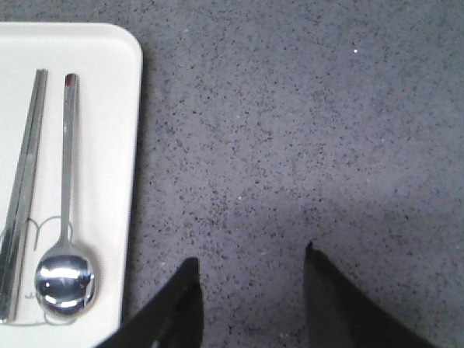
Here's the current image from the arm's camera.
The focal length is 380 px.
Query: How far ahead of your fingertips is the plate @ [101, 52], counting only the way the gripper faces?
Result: 9.0 inches
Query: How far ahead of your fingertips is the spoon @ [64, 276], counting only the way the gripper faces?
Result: 4.2 inches
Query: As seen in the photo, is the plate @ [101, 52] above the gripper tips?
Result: Yes
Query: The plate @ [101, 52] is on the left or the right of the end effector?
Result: Left
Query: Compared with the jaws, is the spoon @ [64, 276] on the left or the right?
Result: Left
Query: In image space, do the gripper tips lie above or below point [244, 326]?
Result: Above
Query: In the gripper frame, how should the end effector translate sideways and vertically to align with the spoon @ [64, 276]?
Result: Left: 4.6 inches / down: 2.8 inches
